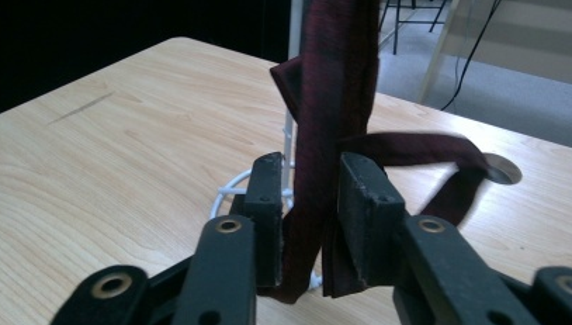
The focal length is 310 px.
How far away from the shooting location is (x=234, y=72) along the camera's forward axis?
465mm

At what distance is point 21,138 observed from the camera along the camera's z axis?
0.346 m

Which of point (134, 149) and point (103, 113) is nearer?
point (134, 149)

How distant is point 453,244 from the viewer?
64 millimetres

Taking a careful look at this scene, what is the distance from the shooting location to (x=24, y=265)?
235 millimetres

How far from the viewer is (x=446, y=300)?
51mm

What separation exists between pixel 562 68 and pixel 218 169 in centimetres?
142.0

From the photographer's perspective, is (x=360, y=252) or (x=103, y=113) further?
(x=103, y=113)

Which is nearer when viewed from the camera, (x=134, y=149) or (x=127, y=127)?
(x=134, y=149)

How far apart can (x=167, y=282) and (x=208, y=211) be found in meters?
0.212

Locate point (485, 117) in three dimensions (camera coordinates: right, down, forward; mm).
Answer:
(1029, -232, 1559)

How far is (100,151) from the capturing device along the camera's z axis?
0.331 metres

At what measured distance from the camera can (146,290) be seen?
2.31 inches

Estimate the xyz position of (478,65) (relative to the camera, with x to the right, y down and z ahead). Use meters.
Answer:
(1.256, -0.633, 1.972)

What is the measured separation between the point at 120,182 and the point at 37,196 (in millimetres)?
73

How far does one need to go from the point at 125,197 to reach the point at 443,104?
1.660m

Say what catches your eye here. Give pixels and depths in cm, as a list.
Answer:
- dark red cloth strip (335, 100): 9.5 cm

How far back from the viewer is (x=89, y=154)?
328 millimetres
